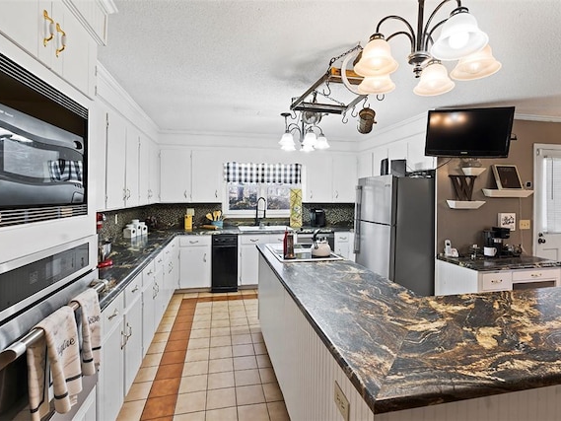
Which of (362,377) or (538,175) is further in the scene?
(538,175)

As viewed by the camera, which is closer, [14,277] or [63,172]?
[14,277]

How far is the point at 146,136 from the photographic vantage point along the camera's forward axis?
13.8ft

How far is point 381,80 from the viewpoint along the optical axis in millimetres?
1500

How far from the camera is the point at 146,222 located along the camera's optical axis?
16.7 feet

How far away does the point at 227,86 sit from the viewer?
9.57ft

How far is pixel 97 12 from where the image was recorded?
1569 millimetres

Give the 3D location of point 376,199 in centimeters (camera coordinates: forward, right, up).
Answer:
(385, 114, 13)

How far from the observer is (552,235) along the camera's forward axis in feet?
12.7

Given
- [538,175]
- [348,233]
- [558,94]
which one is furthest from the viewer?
[348,233]

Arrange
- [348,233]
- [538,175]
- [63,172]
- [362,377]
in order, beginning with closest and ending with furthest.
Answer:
1. [362,377]
2. [63,172]
3. [538,175]
4. [348,233]

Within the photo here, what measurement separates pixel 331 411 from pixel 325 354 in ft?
0.67

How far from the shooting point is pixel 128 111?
337 centimetres

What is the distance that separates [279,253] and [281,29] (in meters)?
1.79

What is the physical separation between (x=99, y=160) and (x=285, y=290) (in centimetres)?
178

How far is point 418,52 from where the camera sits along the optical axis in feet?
4.45

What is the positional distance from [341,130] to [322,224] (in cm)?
165

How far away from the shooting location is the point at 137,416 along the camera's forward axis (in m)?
2.16

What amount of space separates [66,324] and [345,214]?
17.0 ft

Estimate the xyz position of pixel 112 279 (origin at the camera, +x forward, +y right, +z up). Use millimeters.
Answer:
(2078, -1061, -437)

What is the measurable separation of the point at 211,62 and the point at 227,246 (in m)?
2.99

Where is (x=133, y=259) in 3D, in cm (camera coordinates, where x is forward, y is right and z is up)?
(271, -122, -41)

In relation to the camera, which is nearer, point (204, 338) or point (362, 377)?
point (362, 377)
